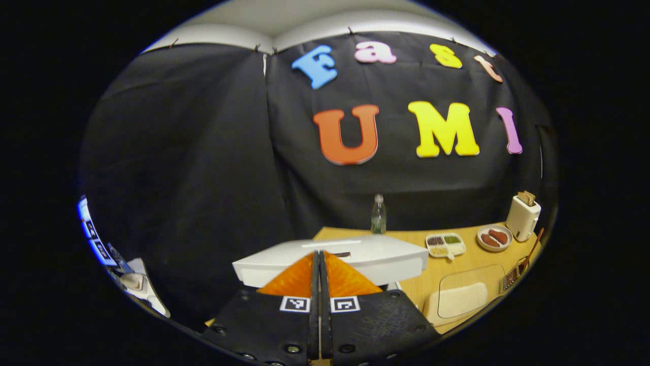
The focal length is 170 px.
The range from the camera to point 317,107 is 0.733m.
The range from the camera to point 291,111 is 0.766m.
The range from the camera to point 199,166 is 0.538m.
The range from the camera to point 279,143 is 0.806m.
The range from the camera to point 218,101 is 0.565m.
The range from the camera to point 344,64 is 0.641m.
